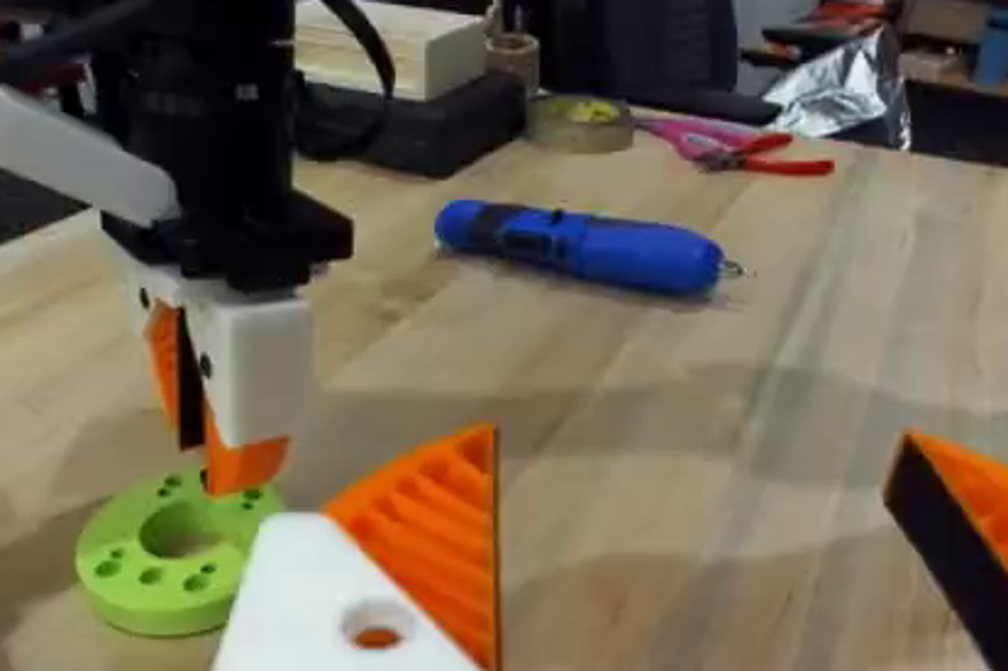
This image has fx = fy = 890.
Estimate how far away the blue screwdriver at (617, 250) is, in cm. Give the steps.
Physical size ≈ 22.1 cm
Endpoints: (439, 216), (737, 273)
Size in pixels = sqrt((737 - 439)^2 + (273 - 216)^2) = 303 px
Distance from the camera = focal length * physical size / size in pixels = 890 * 22.1 / 303 = 64.9 cm
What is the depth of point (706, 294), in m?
0.618
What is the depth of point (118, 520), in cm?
38.5
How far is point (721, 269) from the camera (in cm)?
65.2
